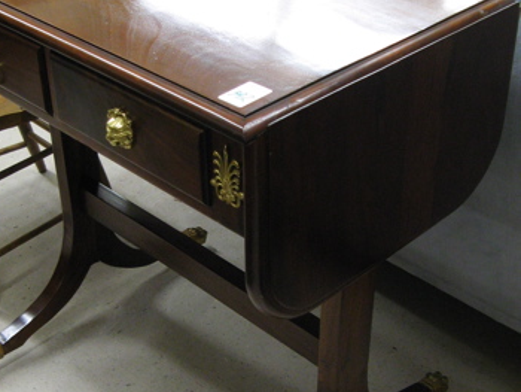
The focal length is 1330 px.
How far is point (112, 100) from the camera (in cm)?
173.2
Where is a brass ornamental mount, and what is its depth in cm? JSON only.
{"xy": [227, 179], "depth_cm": 161.3}
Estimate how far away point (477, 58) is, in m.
1.746
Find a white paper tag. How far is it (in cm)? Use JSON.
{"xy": [244, 94], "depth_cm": 157.3}
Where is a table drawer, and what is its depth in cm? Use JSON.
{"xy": [130, 128], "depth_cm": 172.0}
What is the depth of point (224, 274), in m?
2.065
